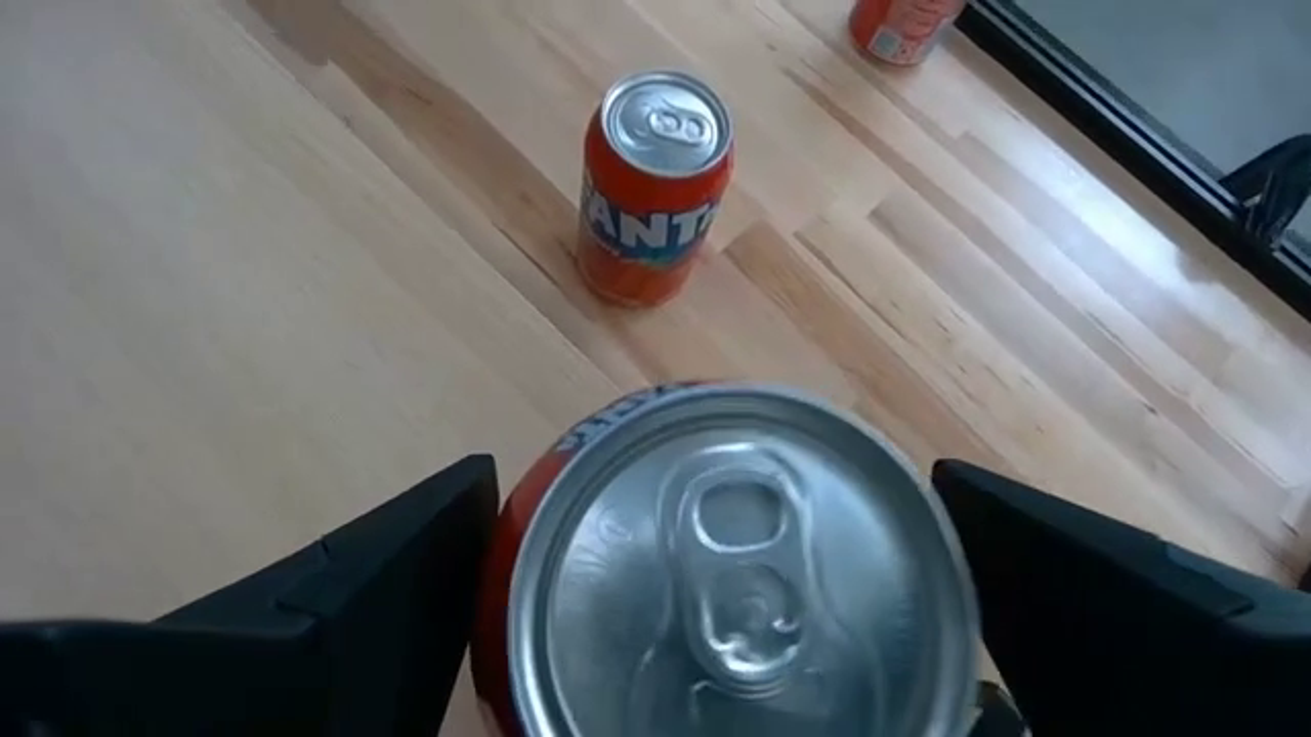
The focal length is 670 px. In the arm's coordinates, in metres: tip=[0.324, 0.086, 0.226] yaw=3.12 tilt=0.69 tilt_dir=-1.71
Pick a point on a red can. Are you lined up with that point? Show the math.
Red can: pixel (715, 564)
Where the gripper would land if lowered vertically: (731, 481)
Offset right in the picture ≈ -0.008 m
Offset up in the picture ≈ -0.015 m
Picture right, in the arm's axes = (cos(yaw), sin(yaw)) = (cos(3.12), sin(3.12)) = (-1.000, 0.022)
Picture up, in the arm's axes = (-sin(yaw), cos(yaw)) = (-0.022, -1.000)
Move = offset right · picture right + offset up · picture up = -0.008 · (-1.000, 0.022) + (-0.015) · (-0.022, -1.000) = (0.008, 0.015) m
Target = tip + move = (0.324, 0.086) + (0.008, 0.015) = (0.332, 0.101) m
Distance to move = √(0.008² + 0.015²) = 0.017 m
Lined up (within 0.02 m)? 0.017 < 0.02, so yes
